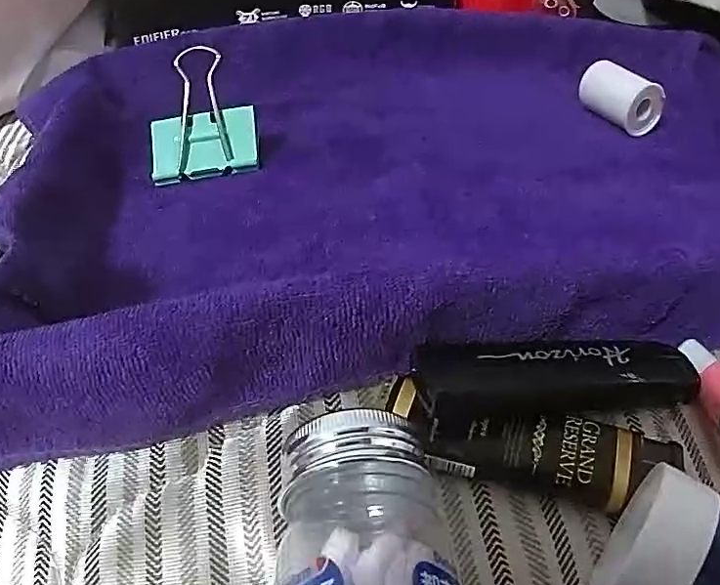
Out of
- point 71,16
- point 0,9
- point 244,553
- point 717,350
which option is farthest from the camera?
point 71,16

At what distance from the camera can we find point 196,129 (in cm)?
22.2

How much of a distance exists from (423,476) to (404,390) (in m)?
0.038

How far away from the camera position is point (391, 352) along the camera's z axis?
0.461ft

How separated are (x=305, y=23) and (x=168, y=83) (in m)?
0.070

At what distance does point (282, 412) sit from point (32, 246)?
0.281 ft

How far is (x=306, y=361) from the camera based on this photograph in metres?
0.138

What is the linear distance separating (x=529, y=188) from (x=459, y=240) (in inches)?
1.78

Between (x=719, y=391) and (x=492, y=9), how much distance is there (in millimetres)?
289

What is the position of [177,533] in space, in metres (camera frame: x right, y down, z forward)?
(-0.043, 0.054, 0.126)

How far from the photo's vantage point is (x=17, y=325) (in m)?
0.132

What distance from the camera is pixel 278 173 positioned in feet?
0.735

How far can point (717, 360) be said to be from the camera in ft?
0.493

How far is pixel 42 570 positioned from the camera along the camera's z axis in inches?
4.66

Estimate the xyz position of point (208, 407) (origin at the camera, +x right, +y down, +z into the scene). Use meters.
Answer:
(-0.037, 0.027, 0.140)

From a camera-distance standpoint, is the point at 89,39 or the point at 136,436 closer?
the point at 136,436

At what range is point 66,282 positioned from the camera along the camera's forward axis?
15.8 centimetres

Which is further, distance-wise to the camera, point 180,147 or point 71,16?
point 71,16

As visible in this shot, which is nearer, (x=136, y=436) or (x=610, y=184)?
(x=136, y=436)

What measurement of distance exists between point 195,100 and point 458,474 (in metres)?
0.214

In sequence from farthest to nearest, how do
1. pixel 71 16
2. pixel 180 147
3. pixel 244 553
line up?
pixel 71 16 > pixel 180 147 > pixel 244 553

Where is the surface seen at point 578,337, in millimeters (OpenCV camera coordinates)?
(56, 10, 147)

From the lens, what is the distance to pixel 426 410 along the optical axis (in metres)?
0.138
